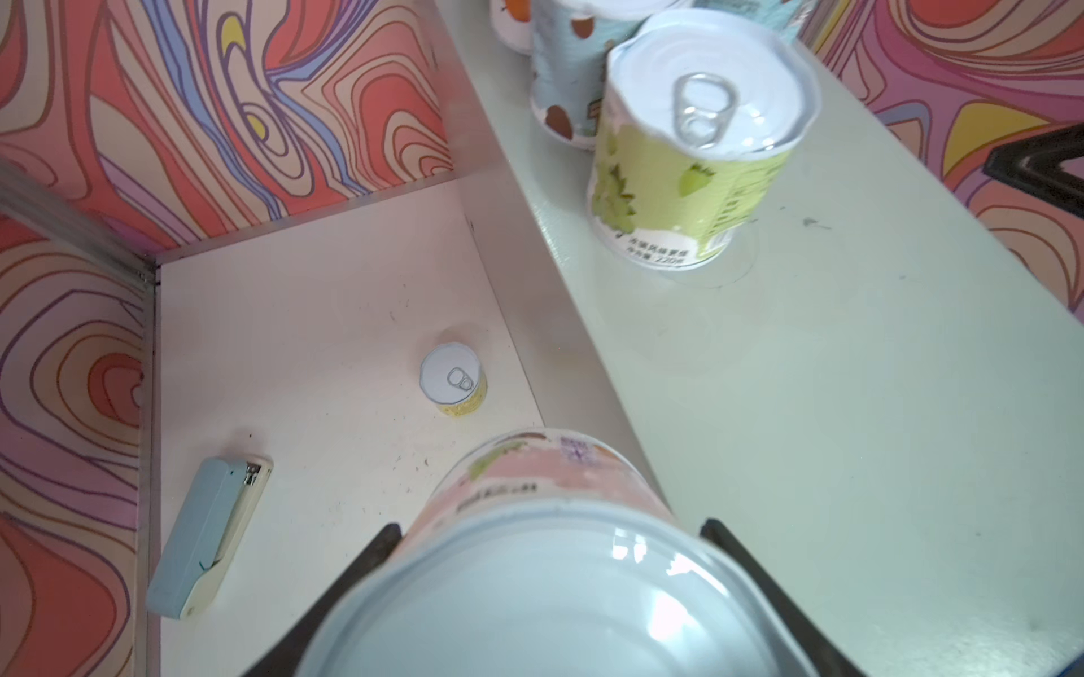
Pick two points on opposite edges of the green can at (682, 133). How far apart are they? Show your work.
True size: about 6.9 cm
Edges: (607, 83), (767, 189)
Apparent size = sqrt((767 - 607)^2 + (189 - 83)^2) = 192 px
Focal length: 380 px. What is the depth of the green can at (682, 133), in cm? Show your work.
Distance = focal length * true size / apparent size = 380 * 6.9 / 192 = 13.7 cm
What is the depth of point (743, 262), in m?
0.182
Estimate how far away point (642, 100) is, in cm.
13.5
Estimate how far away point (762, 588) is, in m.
0.065
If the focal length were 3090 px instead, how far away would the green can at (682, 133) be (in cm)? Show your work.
Distance = focal length * true size / apparent size = 3090 * 6.9 / 192 = 111.0 cm
